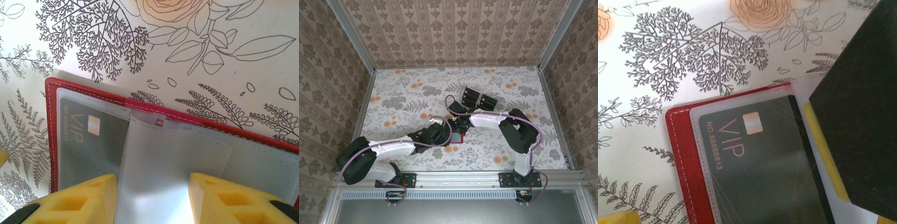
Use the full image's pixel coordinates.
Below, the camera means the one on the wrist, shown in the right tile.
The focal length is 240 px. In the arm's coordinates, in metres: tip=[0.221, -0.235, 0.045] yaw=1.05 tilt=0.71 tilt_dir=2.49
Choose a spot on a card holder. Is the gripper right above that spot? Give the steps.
Card holder: at (682, 170)
Spot straight below the gripper: (755, 215)
Error right in the image: about -0.036 m
Error up in the image: about 0.023 m
Image right, in the arm's axes = (cos(yaw), sin(yaw)) = (cos(1.05), sin(1.05)) = (0.498, 0.867)
Image up, in the arm's axes = (-sin(yaw), cos(yaw)) = (-0.867, 0.498)
Move = error right * image right + error up * image up = -0.036 * (0.498, 0.867) + 0.023 * (-0.867, 0.498) = (-0.038, -0.020) m
Goal = tip + move = (0.221, -0.235) + (-0.038, -0.020) = (0.183, -0.255) m
Length of the move = sqrt((-0.038)^2 + (-0.020)^2) = 0.043 m
Lined up (within 0.02 m)? 0.043 >= 0.02, so no
